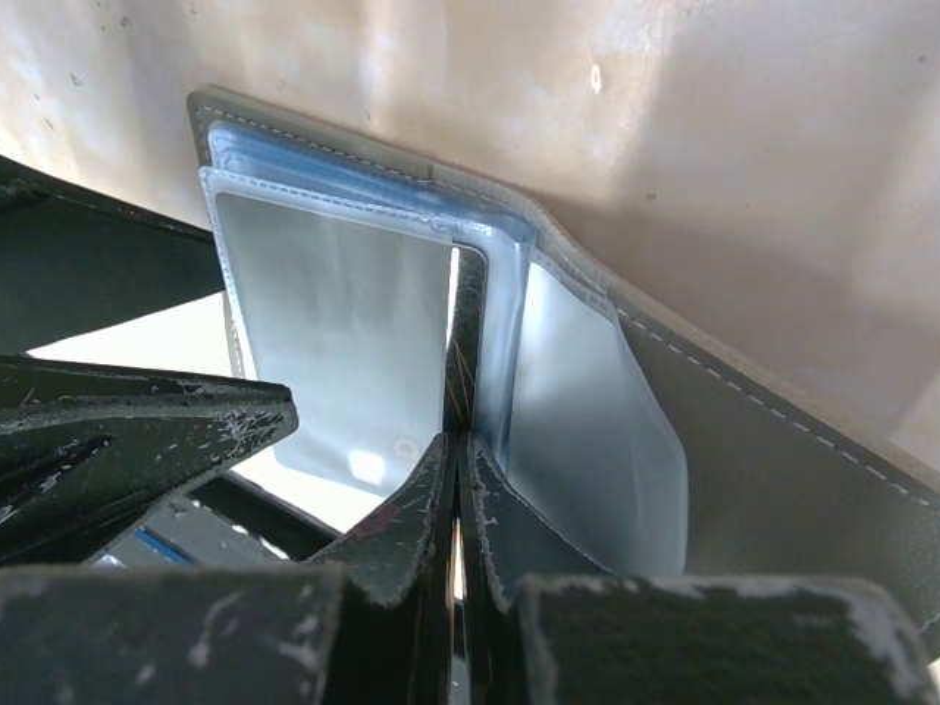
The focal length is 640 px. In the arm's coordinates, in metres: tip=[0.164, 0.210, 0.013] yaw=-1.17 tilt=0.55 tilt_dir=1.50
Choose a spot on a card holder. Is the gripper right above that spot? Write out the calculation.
Card holder: pixel (793, 485)
Going straight down, the gripper lands at: (468, 432)
Error right in the image ~ 0.068 m
Error up in the image ~ 0.024 m (measured in the arm's xy plane; from this camera angle, the point appears below the landing spot)
Image right, in the arm's axes = (cos(yaw), sin(yaw)) = (cos(-1.17), sin(-1.17)) = (0.390, -0.921)
Image up, in the arm's axes = (-sin(yaw), cos(yaw)) = (0.921, 0.390)
Move = error right * image right + error up * image up = 0.068 * (0.390, -0.921) + 0.024 * (0.921, 0.390) = (0.049, -0.053) m
Target = tip + move = (0.164, 0.210) + (0.049, -0.053) = (0.213, 0.157) m
Length of the move = sqrt(0.049**2 + (-0.053)**2) = 0.072 m
Lined up (within 0.02 m)? 0.072 >= 0.02, so no
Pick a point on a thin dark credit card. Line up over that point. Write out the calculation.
Thin dark credit card: pixel (461, 337)
Going straight down, the gripper lands at: (468, 432)
Error right in the image ~ 0.003 m
Error up in the image ~ 0.033 m
Image right, in the arm's axes = (cos(yaw), sin(yaw)) = (cos(-1.17), sin(-1.17)) = (0.390, -0.921)
Image up, in the arm's axes = (-sin(yaw), cos(yaw)) = (0.921, 0.390)
Move = error right * image right + error up * image up = 0.003 * (0.390, -0.921) + 0.033 * (0.921, 0.390) = (0.032, 0.010) m
Target = tip + move = (0.164, 0.210) + (0.032, 0.010) = (0.196, 0.220) m
Length of the move = sqrt(0.032**2 + 0.010**2) = 0.034 m
Lined up already (within 0.02 m)? 0.034 >= 0.02, so no
